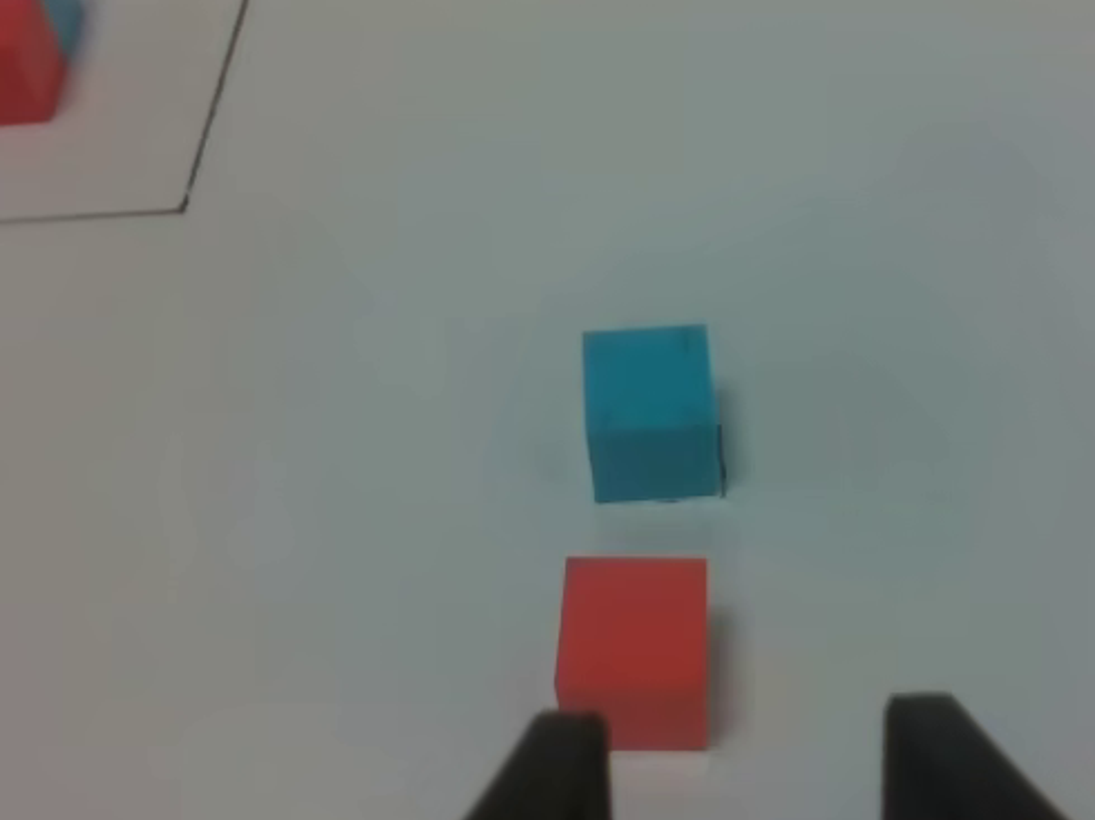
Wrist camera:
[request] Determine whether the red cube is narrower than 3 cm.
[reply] no
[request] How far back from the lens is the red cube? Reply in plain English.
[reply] Looks like 36.6 cm.
